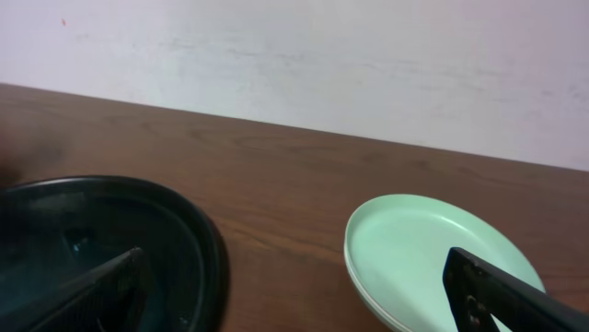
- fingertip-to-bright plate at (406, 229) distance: 291mm
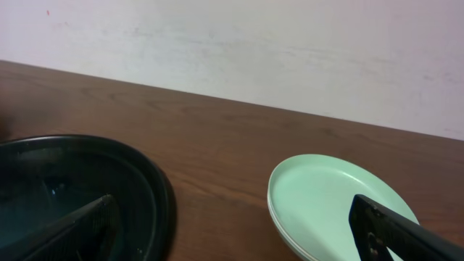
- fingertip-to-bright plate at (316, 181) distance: 292mm
